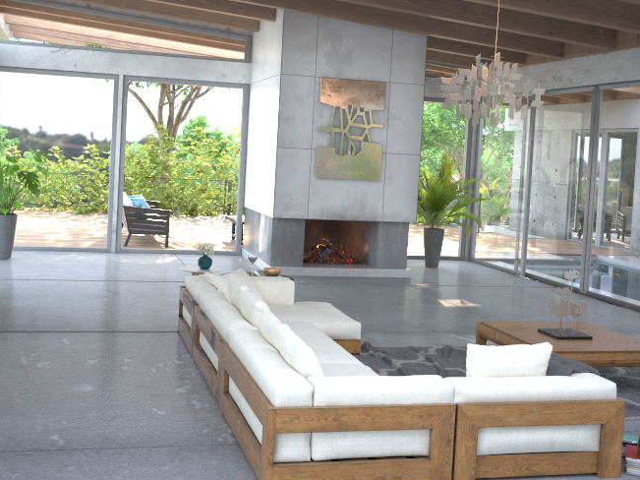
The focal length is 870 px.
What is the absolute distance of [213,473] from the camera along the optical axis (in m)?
4.52

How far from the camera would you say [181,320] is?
7.67 metres

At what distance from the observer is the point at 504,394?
4.61 meters

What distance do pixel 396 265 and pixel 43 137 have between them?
18.1 feet

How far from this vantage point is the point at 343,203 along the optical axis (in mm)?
11860

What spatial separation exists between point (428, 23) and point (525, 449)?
25.2 feet

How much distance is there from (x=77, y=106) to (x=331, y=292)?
16.8 feet

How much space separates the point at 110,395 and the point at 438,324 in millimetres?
4089

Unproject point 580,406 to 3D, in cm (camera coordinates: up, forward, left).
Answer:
(-88, 471, -138)

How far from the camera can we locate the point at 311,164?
1167 centimetres

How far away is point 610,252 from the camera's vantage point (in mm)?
11079

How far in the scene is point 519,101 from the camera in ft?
20.9

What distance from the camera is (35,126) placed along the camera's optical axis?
12.7 metres

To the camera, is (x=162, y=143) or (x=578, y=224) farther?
(x=162, y=143)

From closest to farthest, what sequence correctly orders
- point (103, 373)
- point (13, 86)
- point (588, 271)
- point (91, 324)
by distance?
point (103, 373) → point (91, 324) → point (588, 271) → point (13, 86)

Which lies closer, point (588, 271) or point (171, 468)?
point (171, 468)

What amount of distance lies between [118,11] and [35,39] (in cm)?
128

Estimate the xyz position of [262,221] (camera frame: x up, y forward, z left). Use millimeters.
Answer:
(260, 12338, 809)

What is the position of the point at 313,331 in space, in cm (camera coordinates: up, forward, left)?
(-69, 661, 5)

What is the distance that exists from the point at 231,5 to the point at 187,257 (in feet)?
12.5

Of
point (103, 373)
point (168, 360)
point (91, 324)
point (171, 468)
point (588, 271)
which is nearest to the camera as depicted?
point (171, 468)

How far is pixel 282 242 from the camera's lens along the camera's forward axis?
11.8 metres
